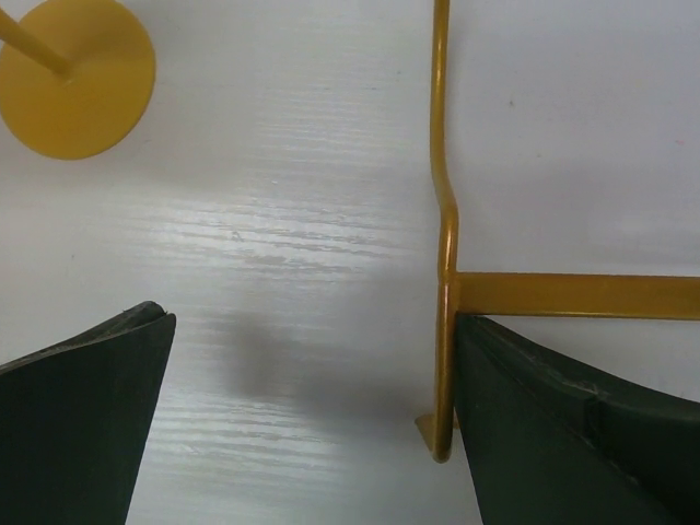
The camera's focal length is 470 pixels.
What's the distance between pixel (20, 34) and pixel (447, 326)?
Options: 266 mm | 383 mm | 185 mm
185 mm
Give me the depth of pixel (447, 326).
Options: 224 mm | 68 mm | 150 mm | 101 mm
150 mm
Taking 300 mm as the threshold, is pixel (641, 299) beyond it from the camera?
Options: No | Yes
No
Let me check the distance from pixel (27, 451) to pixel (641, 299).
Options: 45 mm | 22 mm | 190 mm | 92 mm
190 mm
